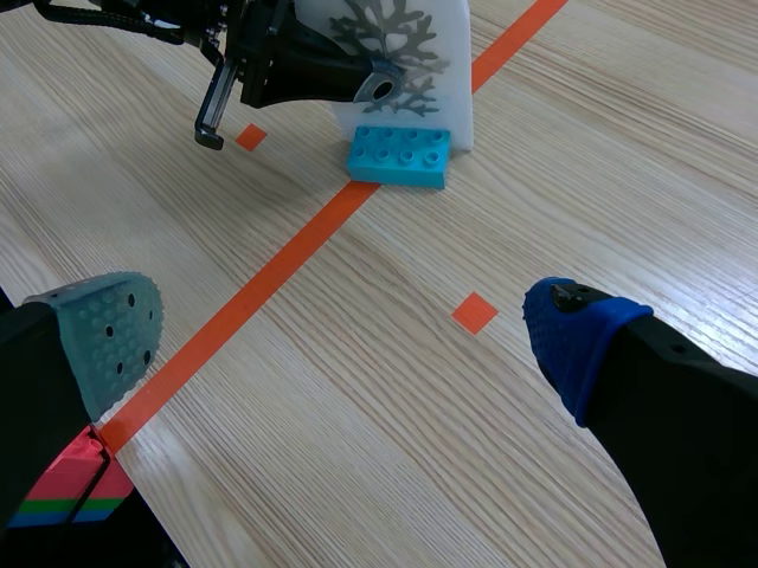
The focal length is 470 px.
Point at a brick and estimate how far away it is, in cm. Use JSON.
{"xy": [399, 155], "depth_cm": 30.6}
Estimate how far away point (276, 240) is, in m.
0.320
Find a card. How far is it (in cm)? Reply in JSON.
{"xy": [415, 36], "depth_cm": 24.1}
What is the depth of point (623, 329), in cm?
8.3
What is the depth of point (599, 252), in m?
0.283
